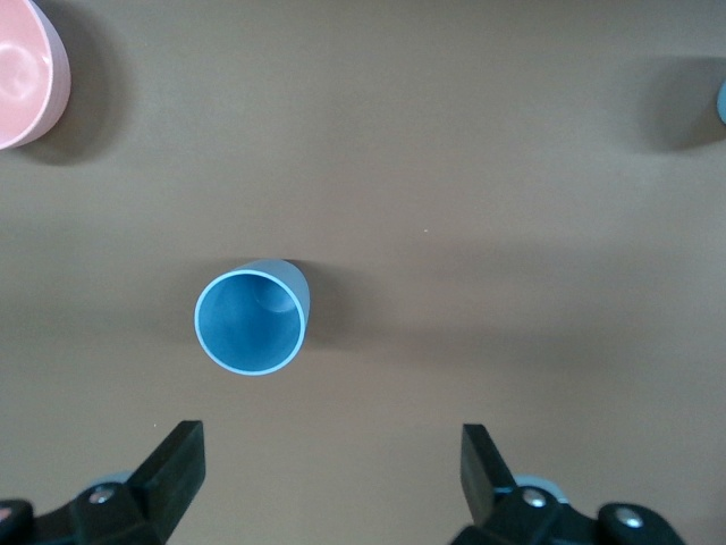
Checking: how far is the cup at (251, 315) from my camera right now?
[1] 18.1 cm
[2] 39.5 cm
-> 2
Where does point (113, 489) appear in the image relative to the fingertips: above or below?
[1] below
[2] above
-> 1
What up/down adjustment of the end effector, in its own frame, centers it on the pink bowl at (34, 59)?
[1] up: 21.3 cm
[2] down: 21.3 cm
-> 1
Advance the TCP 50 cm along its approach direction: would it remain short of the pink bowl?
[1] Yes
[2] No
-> 2
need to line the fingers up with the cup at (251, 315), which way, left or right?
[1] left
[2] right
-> 1
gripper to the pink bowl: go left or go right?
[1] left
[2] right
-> 1
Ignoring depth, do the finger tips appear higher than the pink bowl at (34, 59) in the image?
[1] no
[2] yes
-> 1
